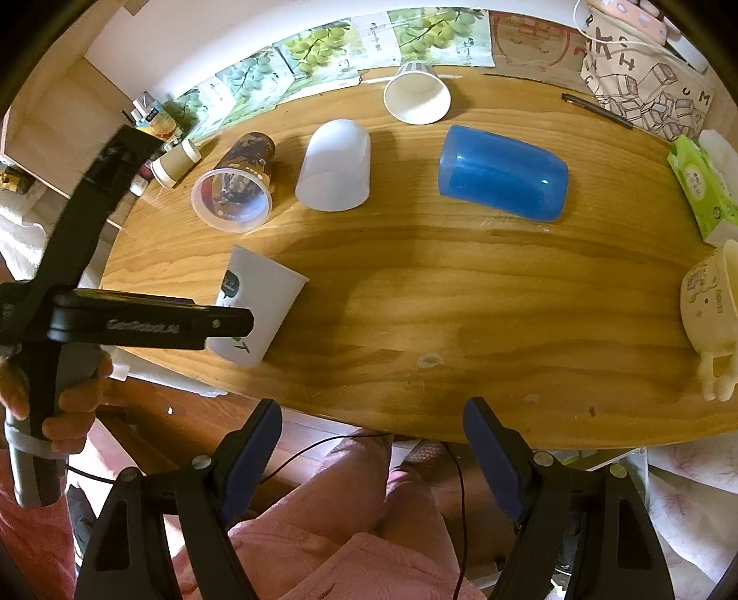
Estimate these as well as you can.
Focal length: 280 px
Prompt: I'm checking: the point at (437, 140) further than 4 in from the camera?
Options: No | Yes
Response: Yes

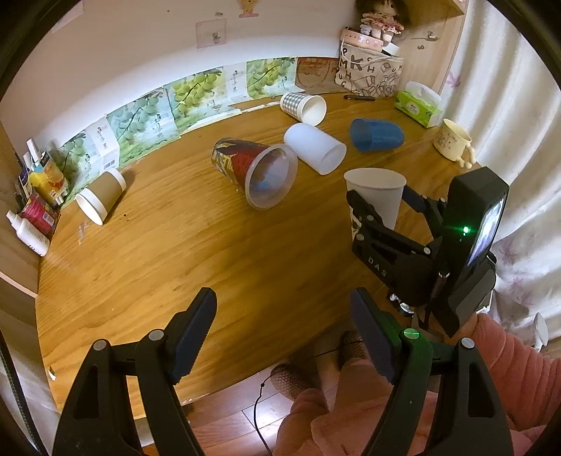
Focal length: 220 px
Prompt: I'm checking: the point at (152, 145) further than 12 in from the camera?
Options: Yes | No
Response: Yes

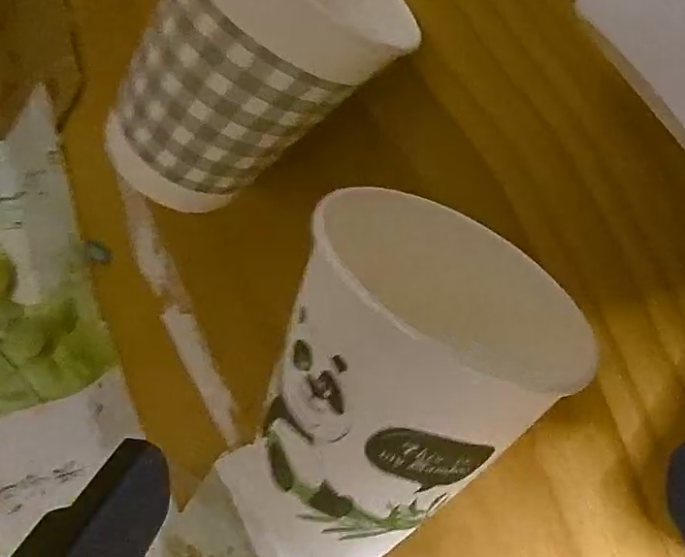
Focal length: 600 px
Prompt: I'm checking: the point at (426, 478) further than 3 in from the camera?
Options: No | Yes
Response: Yes

